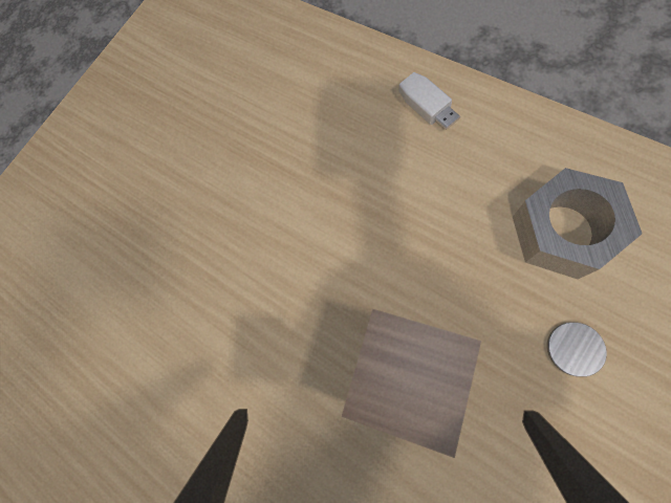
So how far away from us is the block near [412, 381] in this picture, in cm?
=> 11.3 cm
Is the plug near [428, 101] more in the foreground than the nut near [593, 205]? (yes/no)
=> No
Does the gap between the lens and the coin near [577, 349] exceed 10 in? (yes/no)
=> No
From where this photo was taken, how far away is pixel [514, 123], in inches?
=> 6.4 in
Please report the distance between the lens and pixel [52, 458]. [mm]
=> 157 mm
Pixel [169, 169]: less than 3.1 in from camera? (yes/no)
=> No
